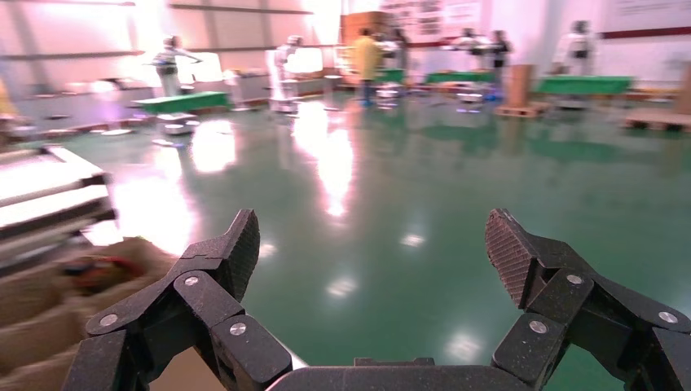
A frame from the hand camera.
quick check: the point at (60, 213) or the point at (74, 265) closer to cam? The point at (74, 265)
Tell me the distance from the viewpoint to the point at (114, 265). 46.8 cm
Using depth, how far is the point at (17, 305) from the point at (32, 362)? 8.5 cm
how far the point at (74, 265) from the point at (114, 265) 4.6 cm
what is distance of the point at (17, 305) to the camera 43.7 cm
